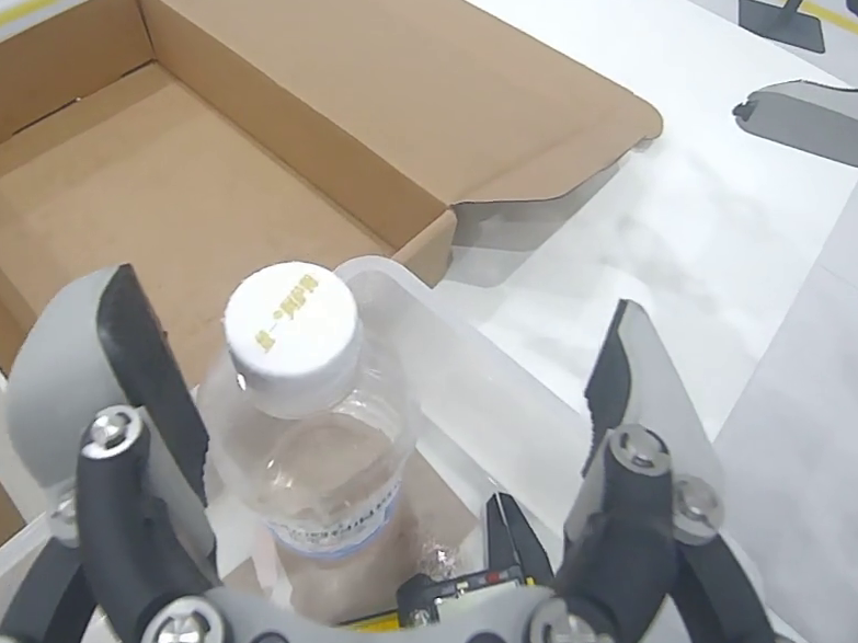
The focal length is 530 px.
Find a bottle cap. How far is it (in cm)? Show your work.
Position in the image: (292, 333)
Endpoints: (276, 264), (314, 416)
Size in pixels = √((314 - 276)² + (416 - 264)²) = 157 px
True size ≈ 3.6 cm
Distance = focal length × true size / size in pixels = 530 × 3.6 / 157 = 12.2 cm
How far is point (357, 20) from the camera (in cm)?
44.2
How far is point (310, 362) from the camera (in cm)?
10.9
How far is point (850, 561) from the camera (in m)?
0.901
